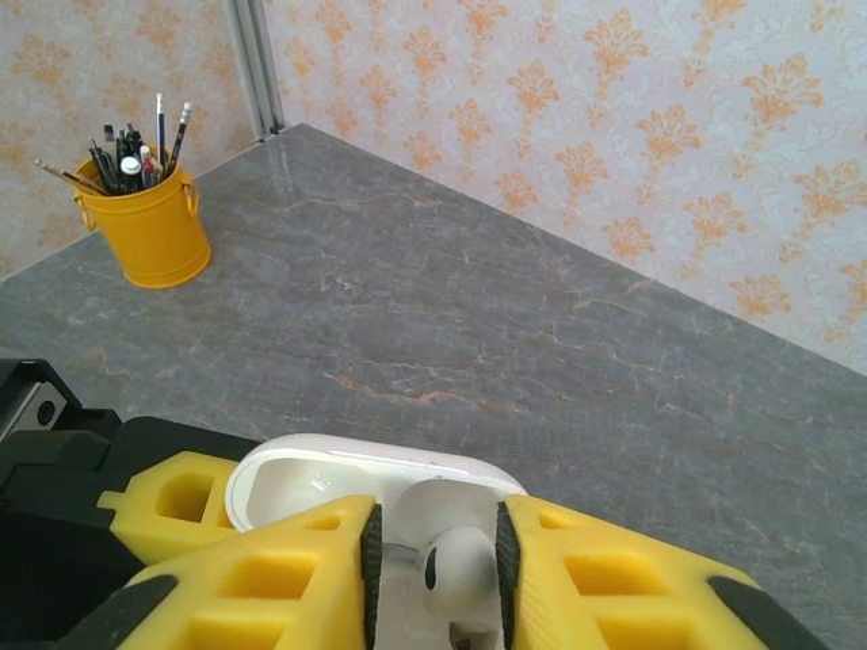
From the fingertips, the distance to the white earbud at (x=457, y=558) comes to 0.9 centimetres.
